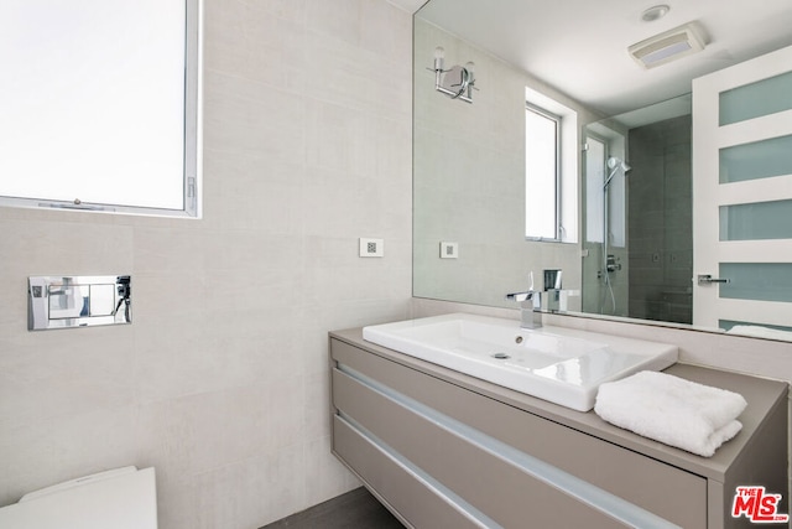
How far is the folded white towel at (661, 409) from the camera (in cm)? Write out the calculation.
Endpoints: (597, 390), (740, 430)
True span ≈ 27.6 cm
Span in the image = √((740 − 597)² + (430 − 390)²) = 148 px
Focal length ≈ 380 px
Depth = focal length × true span / span in the image = 380 × 27.6 / 148 = 70.9 cm
